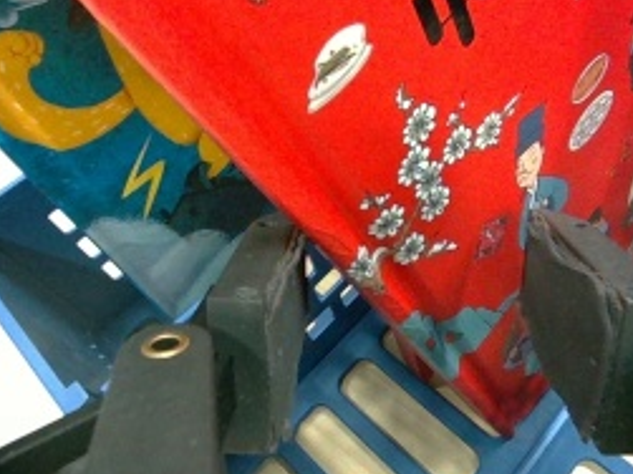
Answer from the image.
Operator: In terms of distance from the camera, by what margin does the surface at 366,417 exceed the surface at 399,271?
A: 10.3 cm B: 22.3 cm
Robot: A
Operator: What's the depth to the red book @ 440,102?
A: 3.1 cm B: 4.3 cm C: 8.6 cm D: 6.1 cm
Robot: C
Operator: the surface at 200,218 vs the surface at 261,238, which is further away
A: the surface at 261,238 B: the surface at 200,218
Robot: B
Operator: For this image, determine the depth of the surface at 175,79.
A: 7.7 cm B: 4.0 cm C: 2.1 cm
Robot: A
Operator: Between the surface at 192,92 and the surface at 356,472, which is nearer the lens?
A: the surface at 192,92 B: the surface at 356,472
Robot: A
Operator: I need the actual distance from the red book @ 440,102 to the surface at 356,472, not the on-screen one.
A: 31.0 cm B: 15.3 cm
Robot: B
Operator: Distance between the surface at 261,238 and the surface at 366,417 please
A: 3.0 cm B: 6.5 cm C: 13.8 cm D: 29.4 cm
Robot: C
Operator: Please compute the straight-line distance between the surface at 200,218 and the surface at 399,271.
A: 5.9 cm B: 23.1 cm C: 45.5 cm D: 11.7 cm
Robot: D
